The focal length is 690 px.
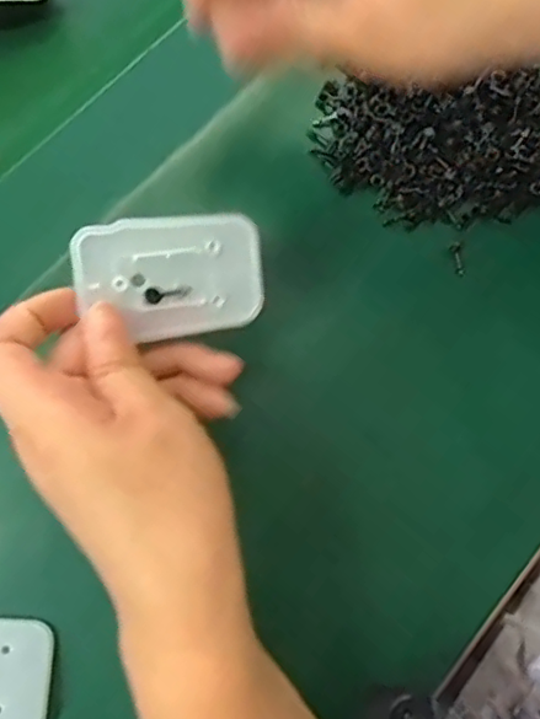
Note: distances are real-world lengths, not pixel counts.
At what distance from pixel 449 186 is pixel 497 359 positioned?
0.317 feet

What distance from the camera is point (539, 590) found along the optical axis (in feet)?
1.212

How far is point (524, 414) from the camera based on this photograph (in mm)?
364

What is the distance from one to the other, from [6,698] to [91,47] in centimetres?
30.4

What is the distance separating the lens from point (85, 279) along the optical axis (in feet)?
0.825

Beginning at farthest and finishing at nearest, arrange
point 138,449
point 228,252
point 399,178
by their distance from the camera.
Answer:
1. point 399,178
2. point 228,252
3. point 138,449

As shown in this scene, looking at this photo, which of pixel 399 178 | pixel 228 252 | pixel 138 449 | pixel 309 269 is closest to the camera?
pixel 138 449

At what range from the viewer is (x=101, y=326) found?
0.249 m

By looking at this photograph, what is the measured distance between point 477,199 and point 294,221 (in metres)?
0.095

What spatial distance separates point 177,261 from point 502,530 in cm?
21.5

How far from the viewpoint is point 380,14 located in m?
0.220

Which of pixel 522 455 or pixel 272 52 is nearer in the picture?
pixel 272 52

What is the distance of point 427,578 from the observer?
344 mm

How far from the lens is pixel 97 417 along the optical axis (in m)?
0.222

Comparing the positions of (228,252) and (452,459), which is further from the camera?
(452,459)

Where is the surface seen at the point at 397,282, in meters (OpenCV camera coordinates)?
(0.069, -0.043, 0.373)

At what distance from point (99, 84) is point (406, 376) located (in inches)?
8.79

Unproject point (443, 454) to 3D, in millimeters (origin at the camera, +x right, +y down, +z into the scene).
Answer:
(90, 48, 367)

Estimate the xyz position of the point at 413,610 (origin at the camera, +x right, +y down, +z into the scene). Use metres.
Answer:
(0.067, 0.116, 0.335)

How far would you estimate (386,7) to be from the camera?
21.9cm

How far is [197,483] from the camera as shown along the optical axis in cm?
22.1

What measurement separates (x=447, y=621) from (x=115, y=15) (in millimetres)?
347

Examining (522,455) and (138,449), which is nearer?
(138,449)
